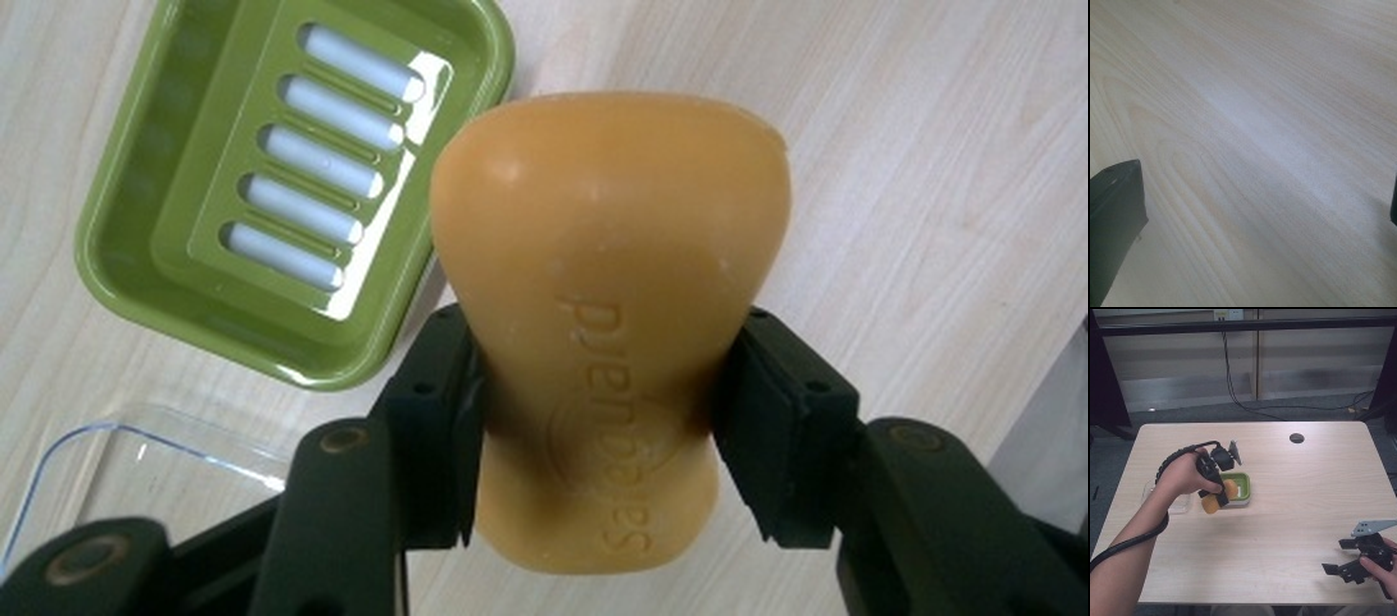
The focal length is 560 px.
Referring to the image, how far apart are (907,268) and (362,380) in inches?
8.15

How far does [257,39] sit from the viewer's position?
172mm

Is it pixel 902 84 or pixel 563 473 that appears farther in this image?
pixel 902 84

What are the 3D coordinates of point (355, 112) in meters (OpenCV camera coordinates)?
(-0.061, -0.064, 0.183)

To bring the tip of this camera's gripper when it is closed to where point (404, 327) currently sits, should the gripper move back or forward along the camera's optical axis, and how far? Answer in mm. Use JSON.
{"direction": "forward", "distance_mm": 86}

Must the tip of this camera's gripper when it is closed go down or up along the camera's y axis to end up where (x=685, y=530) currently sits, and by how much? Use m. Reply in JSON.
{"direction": "down", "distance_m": 0.032}

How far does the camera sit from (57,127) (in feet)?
0.60

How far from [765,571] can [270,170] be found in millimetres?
246

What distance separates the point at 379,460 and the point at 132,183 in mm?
147

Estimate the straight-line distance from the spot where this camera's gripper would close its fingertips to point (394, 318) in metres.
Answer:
0.08

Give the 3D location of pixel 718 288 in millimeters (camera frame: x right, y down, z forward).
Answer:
(24, -2, 75)

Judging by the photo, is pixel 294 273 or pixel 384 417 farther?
pixel 294 273

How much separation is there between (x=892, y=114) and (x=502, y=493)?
0.20 meters

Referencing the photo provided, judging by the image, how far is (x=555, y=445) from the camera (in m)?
0.09

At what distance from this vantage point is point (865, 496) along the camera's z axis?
68 mm

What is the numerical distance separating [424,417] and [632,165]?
41 millimetres

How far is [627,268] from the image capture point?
2.84 inches

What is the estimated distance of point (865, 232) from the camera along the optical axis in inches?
8.36

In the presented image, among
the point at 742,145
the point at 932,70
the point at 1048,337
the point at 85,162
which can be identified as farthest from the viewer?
the point at 1048,337

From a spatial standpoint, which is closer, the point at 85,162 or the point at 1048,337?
the point at 85,162

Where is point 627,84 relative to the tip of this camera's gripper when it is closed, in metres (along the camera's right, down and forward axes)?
(0.020, -0.086, 0.083)

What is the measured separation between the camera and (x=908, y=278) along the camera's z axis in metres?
0.22

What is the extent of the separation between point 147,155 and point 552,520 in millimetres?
156

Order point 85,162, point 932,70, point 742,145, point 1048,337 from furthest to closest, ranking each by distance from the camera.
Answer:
point 1048,337 > point 932,70 > point 85,162 > point 742,145

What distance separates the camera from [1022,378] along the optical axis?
0.23 meters

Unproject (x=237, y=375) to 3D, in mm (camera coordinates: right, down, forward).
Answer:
(-110, 25, 200)

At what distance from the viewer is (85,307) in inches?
7.56
